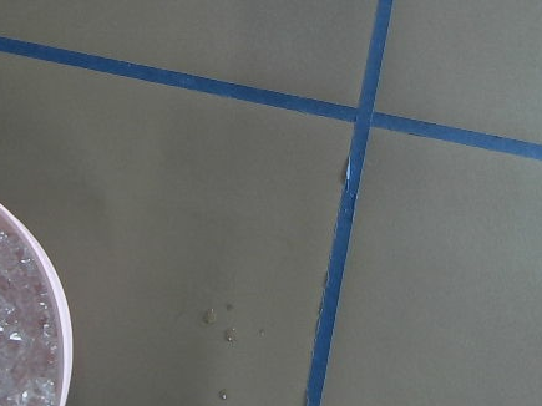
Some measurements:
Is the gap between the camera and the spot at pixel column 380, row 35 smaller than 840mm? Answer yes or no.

yes

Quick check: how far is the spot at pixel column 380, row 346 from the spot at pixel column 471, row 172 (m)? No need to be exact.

Best guess: 0.13m.

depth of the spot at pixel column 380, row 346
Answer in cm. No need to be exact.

Maybe 37cm.

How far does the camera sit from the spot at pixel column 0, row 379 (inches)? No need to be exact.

Around 12in.

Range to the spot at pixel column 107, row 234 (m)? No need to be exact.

Depth: 0.37m.

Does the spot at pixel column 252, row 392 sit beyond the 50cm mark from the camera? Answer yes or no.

no

